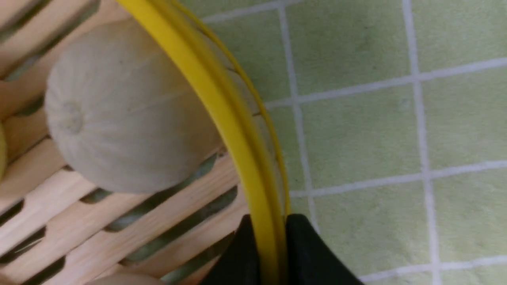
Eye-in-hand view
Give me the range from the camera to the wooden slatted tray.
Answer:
about 142 millimetres
